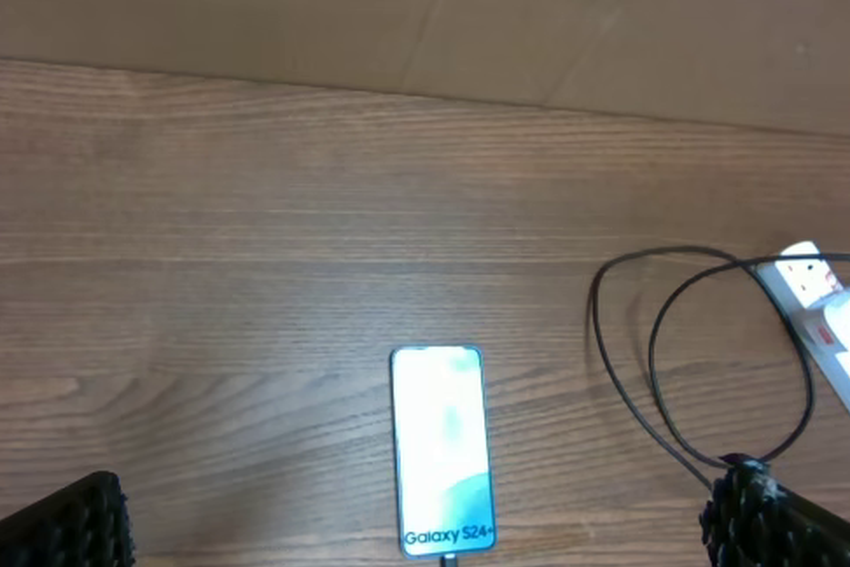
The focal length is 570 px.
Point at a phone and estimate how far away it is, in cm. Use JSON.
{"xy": [445, 482], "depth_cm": 44.1}
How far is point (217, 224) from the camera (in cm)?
45.4
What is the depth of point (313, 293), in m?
0.460
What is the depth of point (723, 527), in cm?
9.1
